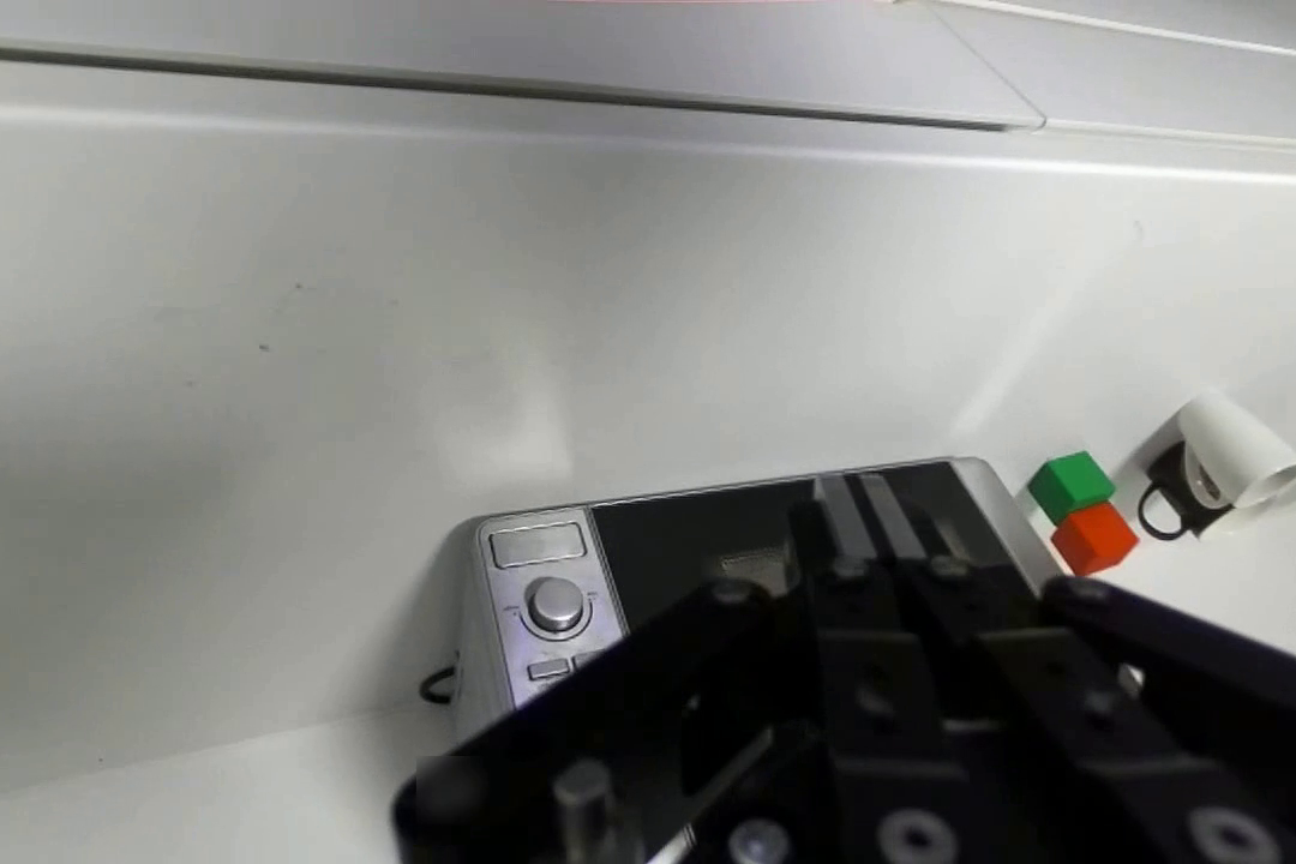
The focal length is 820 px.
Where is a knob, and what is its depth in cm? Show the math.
Pixel: (557, 605)
Opposite edges: (528, 610), (586, 600)
Span in the image = √((586 - 528)² + (610 - 600)²) = 59 px
True span ≈ 3.5 cm
Depth = focal length × true span / span in the image = 820 × 3.5 / 59 = 48.6 cm
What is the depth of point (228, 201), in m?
0.33
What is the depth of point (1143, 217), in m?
0.55
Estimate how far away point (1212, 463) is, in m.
0.81
